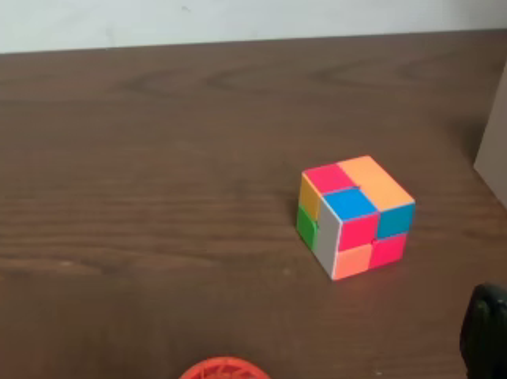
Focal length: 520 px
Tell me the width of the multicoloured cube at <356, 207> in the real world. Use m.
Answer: The multicoloured cube at <356, 207>: about 0.073 m.
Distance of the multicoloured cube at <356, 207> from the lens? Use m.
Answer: The camera is 0.291 m from the multicoloured cube at <356, 207>.
